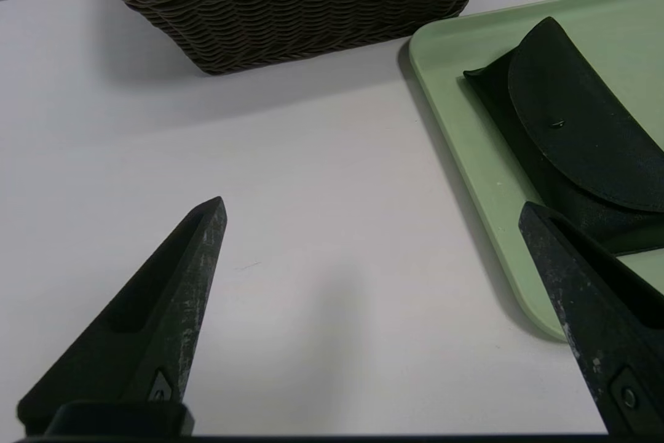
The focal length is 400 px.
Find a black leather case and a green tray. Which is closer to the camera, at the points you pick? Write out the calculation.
Black leather case: at (604, 176), depth ≈ 22.7 cm
Green tray: at (653, 43), depth ≈ 32.2 cm
Depths: 22.7 < 32.2
Closer: black leather case
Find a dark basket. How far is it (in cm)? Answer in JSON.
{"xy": [235, 34], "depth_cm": 28.5}
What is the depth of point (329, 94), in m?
0.313
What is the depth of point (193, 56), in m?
0.303
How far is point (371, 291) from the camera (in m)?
0.237
